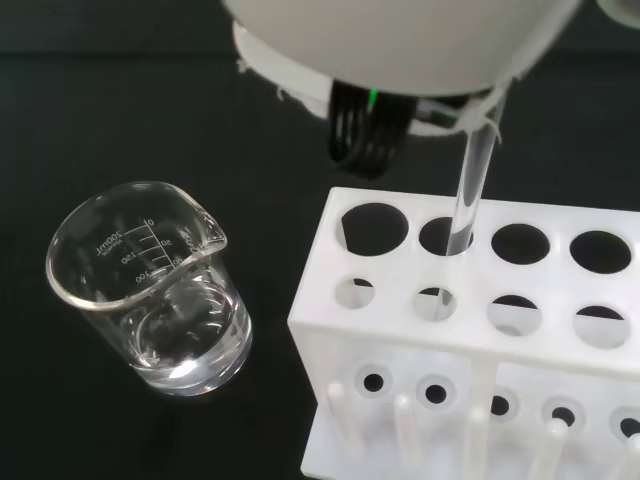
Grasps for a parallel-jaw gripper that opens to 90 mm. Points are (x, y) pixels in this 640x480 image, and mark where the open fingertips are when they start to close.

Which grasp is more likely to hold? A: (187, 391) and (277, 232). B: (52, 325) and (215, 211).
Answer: B

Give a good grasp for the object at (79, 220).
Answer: [[60, 333], [234, 225]]

